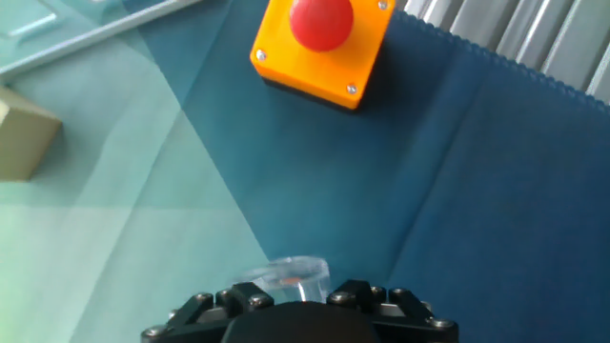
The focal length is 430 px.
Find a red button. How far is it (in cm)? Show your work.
Pixel: (320, 17)
Edge pixels: (291, 25), (352, 25)
Span in the image = 352 - 291 = 61 px
Real span ≈ 3.7 cm
Depth = focal length * real span / span in the image = 430 * 3.7 / 61 = 26.1 cm
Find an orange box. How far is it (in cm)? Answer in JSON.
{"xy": [329, 74], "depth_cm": 28.0}
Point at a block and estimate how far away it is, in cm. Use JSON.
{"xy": [30, 125], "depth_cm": 32.0}
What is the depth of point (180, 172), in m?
0.346
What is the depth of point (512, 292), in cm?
33.3
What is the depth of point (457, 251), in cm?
33.6
